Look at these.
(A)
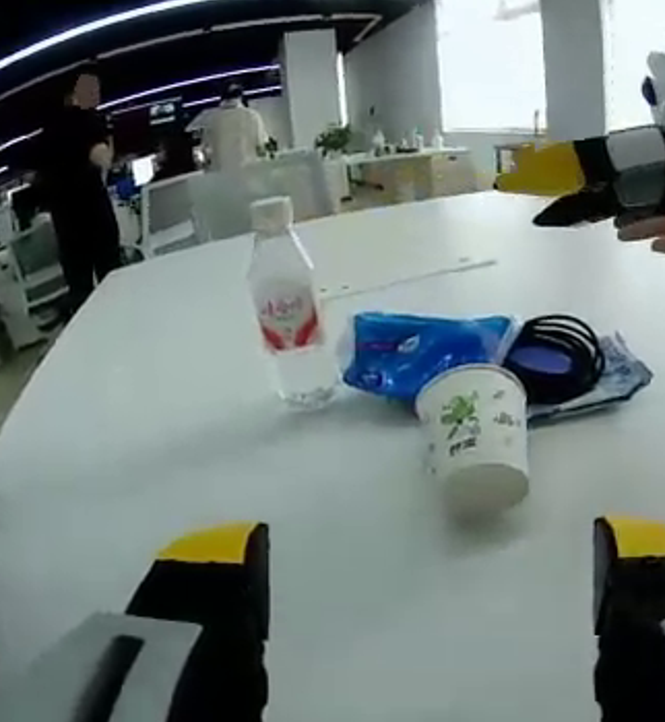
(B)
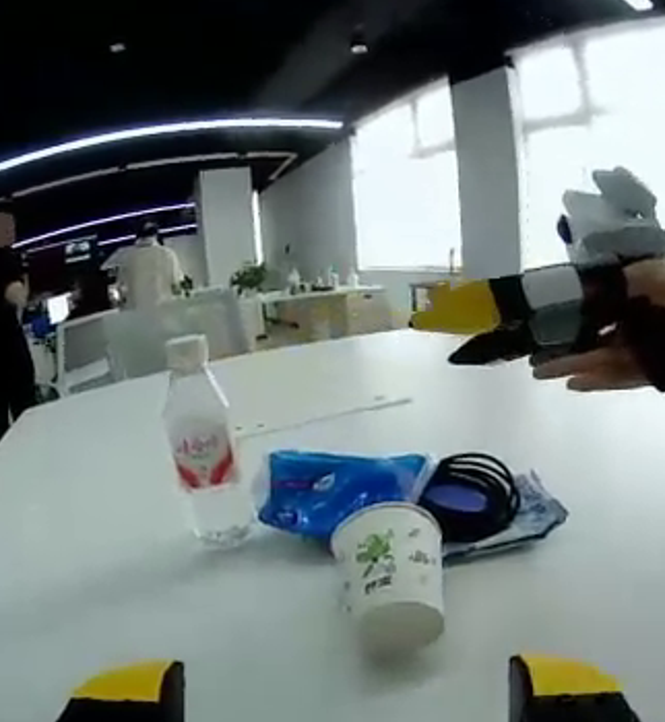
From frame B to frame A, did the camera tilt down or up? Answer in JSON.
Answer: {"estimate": "down"}
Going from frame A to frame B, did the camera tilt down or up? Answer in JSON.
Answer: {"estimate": "up"}
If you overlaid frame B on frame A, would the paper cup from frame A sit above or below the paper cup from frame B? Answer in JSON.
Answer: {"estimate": "above"}
